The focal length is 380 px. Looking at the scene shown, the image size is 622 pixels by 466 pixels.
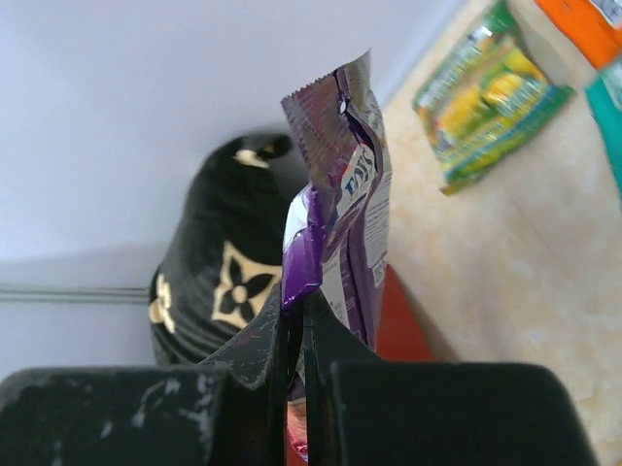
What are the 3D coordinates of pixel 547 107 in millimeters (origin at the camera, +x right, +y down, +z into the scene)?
(189, -103, 300)

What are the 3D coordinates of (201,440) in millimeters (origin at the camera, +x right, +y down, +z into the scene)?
(-9, 16, 30)

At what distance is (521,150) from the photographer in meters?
0.34

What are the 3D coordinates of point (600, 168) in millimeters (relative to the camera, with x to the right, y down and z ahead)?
(213, -50, 277)

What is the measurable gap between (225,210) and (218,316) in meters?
0.16

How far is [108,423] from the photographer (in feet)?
0.10

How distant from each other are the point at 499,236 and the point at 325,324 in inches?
11.98

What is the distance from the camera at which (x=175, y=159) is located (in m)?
0.63

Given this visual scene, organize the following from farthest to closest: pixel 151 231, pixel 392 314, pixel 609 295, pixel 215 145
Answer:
pixel 151 231
pixel 215 145
pixel 392 314
pixel 609 295

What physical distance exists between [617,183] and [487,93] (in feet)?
0.40

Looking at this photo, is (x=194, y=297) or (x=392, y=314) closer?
(x=392, y=314)

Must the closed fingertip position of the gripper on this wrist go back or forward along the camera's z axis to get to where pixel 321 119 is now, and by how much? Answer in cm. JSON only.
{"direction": "back", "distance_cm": 3.0}

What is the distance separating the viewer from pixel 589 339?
0.892ft

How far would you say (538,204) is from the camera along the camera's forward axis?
0.32 m

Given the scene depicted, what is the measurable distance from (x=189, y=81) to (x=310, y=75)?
16.2 cm

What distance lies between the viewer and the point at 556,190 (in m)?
0.30

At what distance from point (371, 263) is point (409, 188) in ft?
1.05

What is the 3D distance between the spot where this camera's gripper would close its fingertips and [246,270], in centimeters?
40.5

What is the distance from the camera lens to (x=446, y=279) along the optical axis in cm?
39.8

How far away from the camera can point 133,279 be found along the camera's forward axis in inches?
38.31

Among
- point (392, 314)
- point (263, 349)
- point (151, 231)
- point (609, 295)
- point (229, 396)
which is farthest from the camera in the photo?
point (151, 231)

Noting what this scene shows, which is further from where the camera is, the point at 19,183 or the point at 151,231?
the point at 151,231

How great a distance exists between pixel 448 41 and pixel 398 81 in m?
0.09

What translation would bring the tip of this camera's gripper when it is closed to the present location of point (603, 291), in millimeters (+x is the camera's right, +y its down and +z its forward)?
(211, 19, 118)

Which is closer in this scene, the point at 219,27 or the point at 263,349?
the point at 263,349

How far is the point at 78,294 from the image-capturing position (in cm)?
95.0

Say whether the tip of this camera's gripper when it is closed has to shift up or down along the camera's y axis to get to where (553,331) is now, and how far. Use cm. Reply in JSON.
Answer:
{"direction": "down", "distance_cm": 5.5}
